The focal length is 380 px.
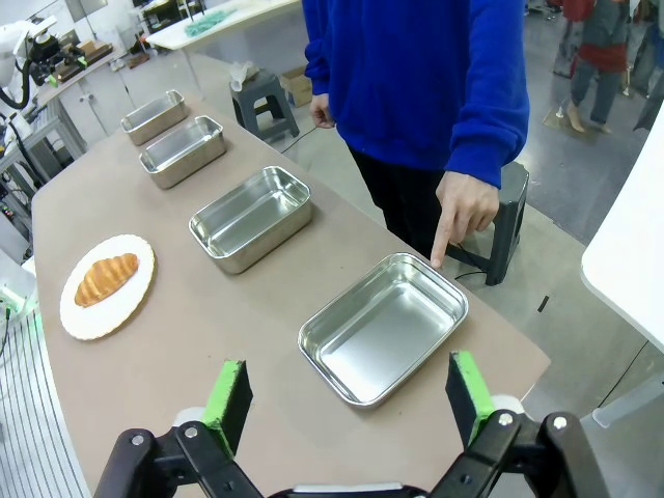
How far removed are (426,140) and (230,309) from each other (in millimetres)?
503

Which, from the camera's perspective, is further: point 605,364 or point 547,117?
point 547,117

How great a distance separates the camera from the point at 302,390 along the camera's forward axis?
0.440m

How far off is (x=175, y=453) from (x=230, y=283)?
0.484m

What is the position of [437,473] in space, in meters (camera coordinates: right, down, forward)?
(0.114, 0.238, 0.353)

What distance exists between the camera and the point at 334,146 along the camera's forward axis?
227.1 centimetres

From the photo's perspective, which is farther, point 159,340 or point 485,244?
point 485,244

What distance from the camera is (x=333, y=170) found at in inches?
83.55

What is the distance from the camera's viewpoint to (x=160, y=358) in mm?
494

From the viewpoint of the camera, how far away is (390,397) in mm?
418

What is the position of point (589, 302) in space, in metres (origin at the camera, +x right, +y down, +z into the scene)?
(1.088, 0.194, 1.323)

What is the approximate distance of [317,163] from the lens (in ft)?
7.203

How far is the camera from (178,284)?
1.882 ft

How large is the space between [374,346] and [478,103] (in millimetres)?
346

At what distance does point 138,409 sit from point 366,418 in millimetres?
314

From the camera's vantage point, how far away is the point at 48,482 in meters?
0.492

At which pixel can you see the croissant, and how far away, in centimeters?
(107, 278), 56.2 centimeters

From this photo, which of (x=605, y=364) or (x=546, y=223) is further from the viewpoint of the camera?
(x=546, y=223)
